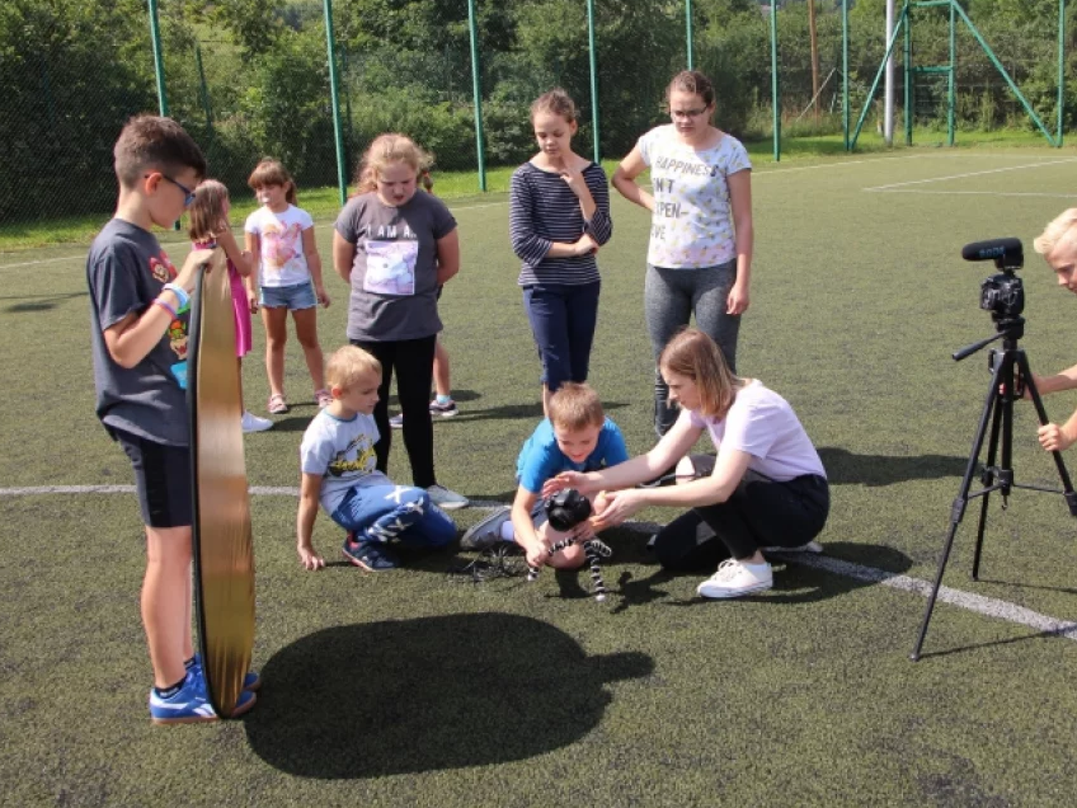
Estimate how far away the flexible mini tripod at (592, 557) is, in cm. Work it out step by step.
Edge pixels: (527, 569), (602, 569)
True size ≈ 28.8 cm
Apparent size = 602 − 527 = 75 px
Focal length ≈ 1160 px
Depth = focal length × true size / apparent size = 1160 × 28.8 / 75 = 445.4 cm
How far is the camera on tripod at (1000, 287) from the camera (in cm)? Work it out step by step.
Edge pixels: (996, 238), (996, 320)
True size ≈ 25.9 cm
Apparent size = 320 − 238 = 82 px
Depth = focal length × true size / apparent size = 1160 × 25.9 / 82 = 366.4 cm
